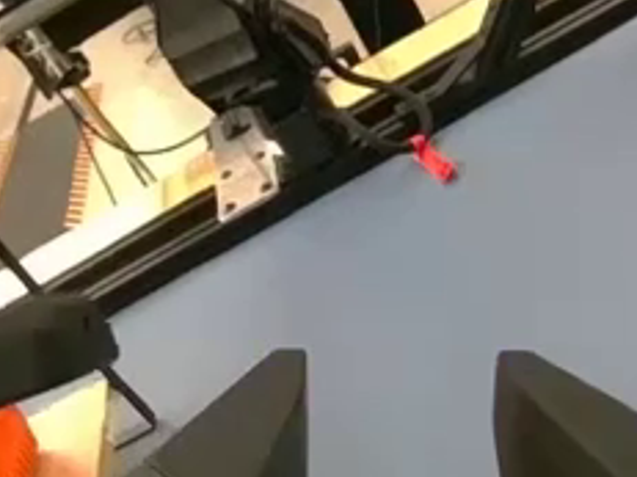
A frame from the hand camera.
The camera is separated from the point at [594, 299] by 43 cm.
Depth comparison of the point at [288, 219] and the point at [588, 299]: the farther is the point at [288, 219].
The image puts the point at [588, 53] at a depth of 59 cm.
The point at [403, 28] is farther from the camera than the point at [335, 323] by 52 cm.
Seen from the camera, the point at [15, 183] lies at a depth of 334 cm.
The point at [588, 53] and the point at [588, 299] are 23 cm apart.
